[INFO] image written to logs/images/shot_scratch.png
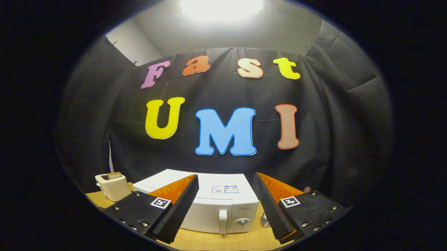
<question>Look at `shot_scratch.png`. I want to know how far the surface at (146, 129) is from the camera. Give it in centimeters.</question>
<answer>~61.0 cm.</answer>
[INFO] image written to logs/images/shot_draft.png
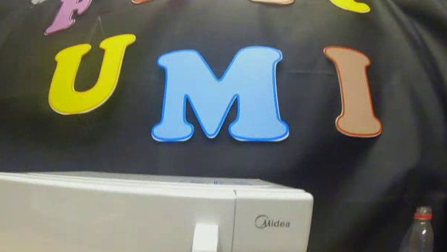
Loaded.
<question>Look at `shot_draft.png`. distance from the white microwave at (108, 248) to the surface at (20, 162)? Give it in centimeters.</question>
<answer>~64.7 cm.</answer>
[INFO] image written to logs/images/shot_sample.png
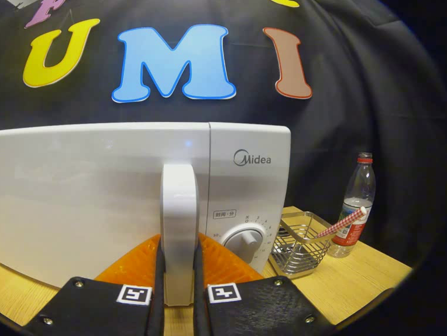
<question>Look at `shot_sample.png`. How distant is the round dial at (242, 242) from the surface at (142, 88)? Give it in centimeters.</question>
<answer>~44.9 cm.</answer>
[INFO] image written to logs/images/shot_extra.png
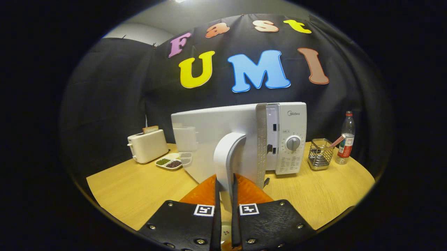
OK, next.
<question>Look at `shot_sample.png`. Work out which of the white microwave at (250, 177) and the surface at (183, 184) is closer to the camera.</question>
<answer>The surface at (183, 184).</answer>
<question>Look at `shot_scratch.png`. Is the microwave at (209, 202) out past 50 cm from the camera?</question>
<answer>No.</answer>
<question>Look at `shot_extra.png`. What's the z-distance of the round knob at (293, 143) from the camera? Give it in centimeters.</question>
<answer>~25.4 cm.</answer>
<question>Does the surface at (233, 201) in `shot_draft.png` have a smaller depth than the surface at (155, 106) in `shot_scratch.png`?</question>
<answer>Yes.</answer>
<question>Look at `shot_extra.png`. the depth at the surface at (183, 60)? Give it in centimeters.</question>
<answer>~67.5 cm.</answer>
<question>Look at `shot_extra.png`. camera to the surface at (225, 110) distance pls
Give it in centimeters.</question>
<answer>~13.5 cm.</answer>
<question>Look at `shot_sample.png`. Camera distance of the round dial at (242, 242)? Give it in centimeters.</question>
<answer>~15.0 cm.</answer>
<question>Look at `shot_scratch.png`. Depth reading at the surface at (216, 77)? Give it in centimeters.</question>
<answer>~65.1 cm.</answer>
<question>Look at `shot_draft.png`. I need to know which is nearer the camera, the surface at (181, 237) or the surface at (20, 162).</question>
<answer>The surface at (181, 237).</answer>
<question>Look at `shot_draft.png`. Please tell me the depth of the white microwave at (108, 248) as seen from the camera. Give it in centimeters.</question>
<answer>~17.6 cm.</answer>
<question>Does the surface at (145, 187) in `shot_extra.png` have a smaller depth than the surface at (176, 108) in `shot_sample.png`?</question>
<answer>Yes.</answer>
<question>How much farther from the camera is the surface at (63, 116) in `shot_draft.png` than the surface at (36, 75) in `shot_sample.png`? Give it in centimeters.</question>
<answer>28.4 cm.</answer>
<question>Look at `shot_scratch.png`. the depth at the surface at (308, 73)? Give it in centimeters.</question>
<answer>~60.4 cm.</answer>
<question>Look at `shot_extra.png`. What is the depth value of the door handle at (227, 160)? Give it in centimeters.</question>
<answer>~10.6 cm.</answer>
